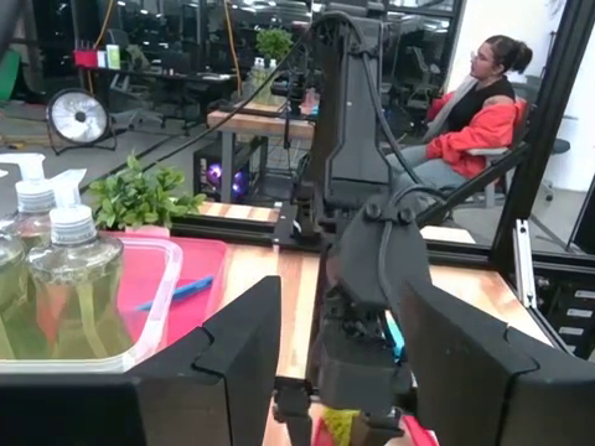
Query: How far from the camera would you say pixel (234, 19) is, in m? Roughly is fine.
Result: Its depth is about 3.63 m.
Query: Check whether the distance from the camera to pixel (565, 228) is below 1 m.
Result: nope
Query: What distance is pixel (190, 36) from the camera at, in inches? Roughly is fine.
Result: Close to 146 in.
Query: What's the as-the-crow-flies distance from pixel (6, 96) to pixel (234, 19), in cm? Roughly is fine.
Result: Approximately 251 cm.
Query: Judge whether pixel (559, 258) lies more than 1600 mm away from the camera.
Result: nope
